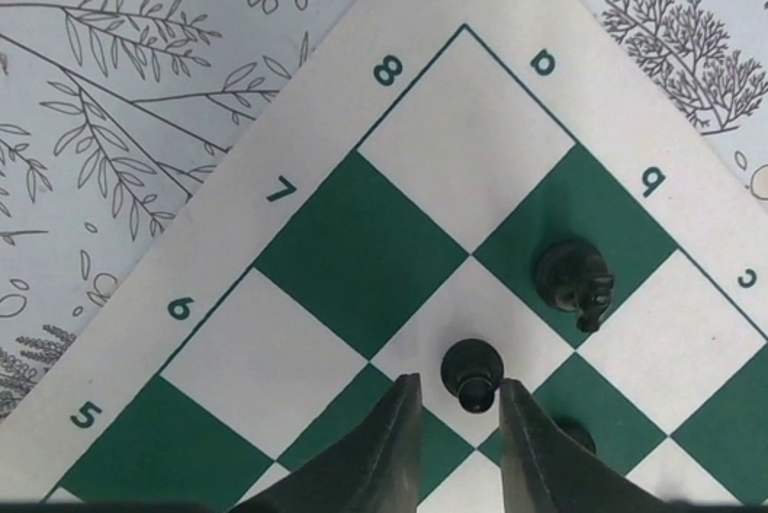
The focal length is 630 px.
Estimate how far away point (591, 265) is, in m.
0.140
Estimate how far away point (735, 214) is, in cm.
15.5
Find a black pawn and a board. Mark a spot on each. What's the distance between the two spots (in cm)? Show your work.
Black pawn: at (471, 369), depth ≈ 15.2 cm
Board: at (449, 150), depth ≈ 14.5 cm
Offset across the image ≈ 5.2 cm
Depth offset = 15.2 − 14.5 = 0.7 cm
Straight-line distance = √(offset across the image² + depth offset²) = √(5.2² + 0.7²) = 5.2 cm
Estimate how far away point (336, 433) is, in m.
0.162
